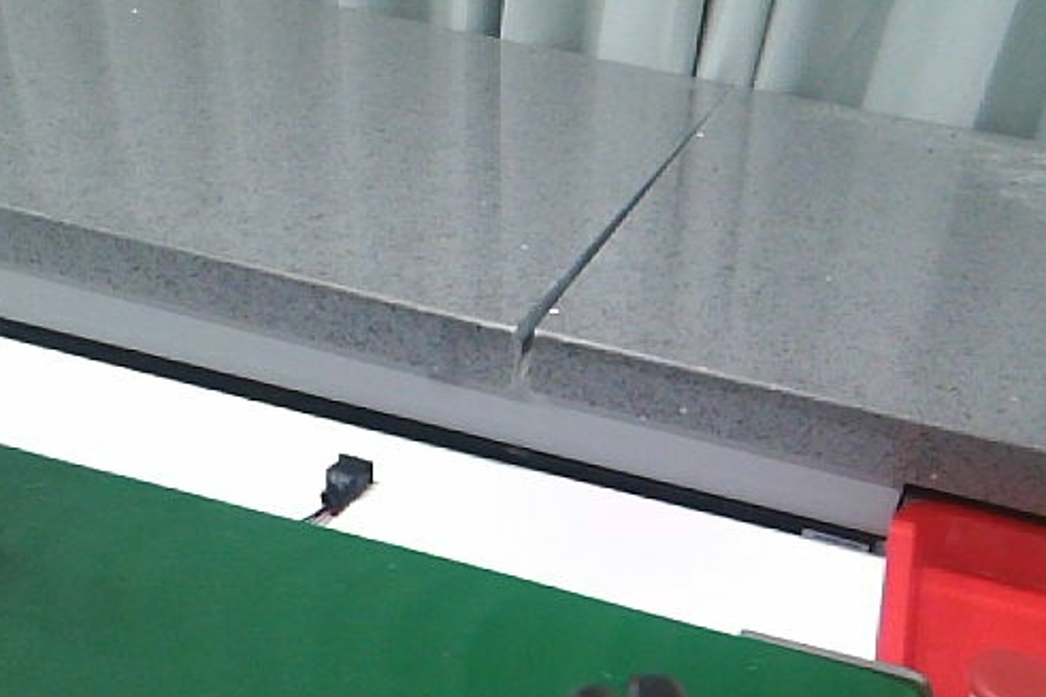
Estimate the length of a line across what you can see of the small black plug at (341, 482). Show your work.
Physical size ≈ 3.4 cm
Edge pixels: (322, 502), (362, 461)
Apparent size = √((362 - 322)² + (502 - 461)²) = 57 px
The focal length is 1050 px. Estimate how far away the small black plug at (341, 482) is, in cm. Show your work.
Depth = focal length × physical size / apparent size = 1050 × 3.4 / 57 = 62.6 cm
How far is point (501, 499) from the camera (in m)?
0.609
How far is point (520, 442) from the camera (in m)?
0.635
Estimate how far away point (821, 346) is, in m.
0.604
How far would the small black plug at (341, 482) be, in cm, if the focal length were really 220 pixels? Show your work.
Depth = focal length × physical size / apparent size = 220 × 3.4 / 57 = 13.1 cm
